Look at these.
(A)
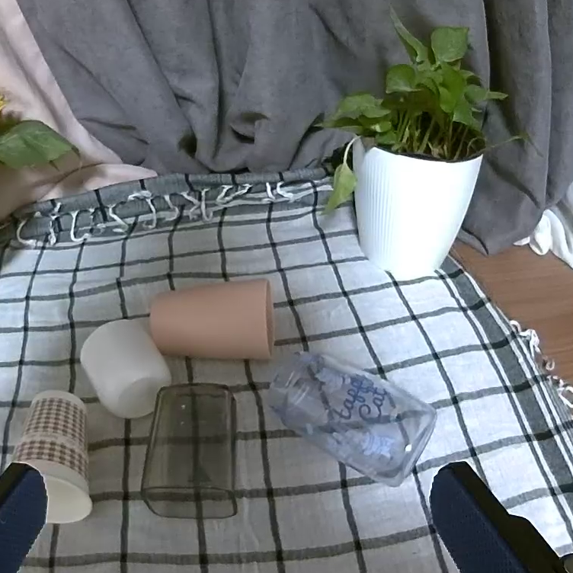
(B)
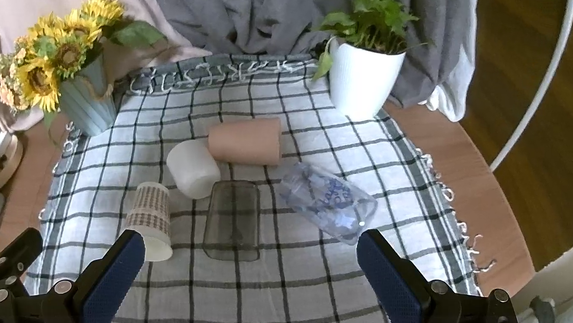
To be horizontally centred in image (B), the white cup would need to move right.
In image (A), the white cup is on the left.
